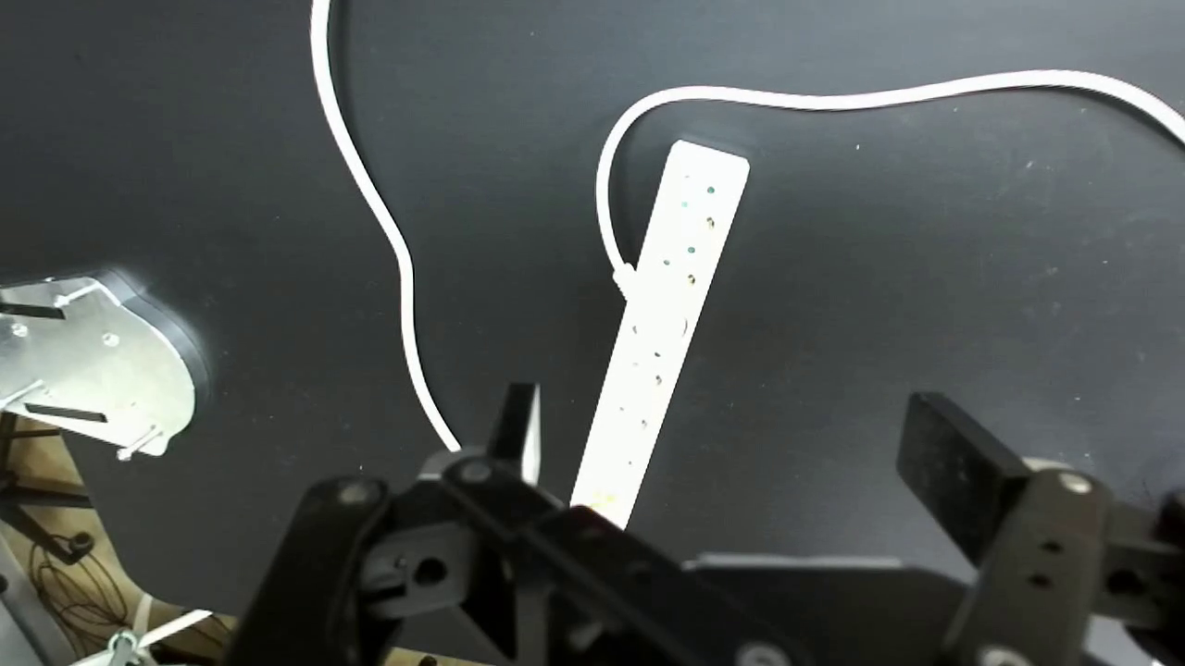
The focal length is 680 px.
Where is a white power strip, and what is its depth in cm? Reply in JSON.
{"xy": [705, 174], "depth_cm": 43.9}
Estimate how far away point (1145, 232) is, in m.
0.411
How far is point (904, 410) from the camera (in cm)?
49.6
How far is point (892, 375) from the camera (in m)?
0.485
